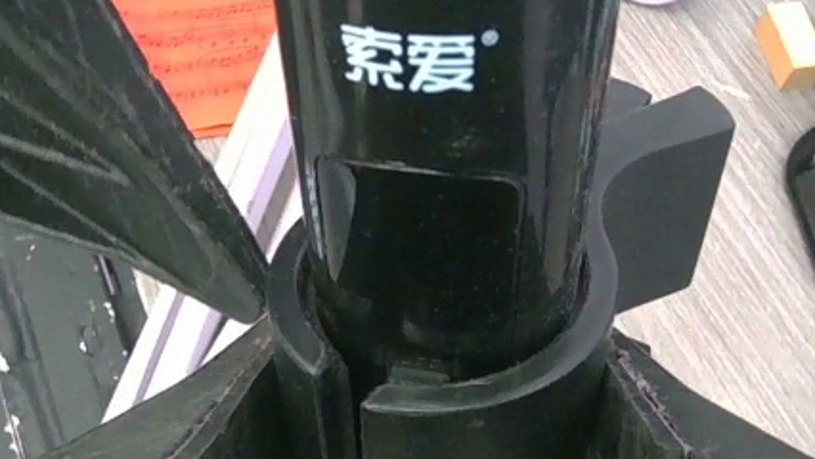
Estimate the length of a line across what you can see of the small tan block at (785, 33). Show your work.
Real size: about 5.7 cm
Edge pixels: (772, 4), (809, 86)
Size in the image = sqrt((809 - 772)^2 + (86 - 4)^2) = 90 px
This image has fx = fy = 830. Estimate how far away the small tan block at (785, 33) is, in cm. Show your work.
Depth = focal length * real size / size in the image = 830 * 5.7 / 90 = 52.6 cm
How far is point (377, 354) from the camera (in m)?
0.110
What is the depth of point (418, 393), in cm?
10.7
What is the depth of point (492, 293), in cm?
10.2
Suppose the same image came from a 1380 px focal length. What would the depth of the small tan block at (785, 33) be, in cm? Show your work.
Depth = focal length * real size / size in the image = 1380 * 5.7 / 90 = 87.4 cm
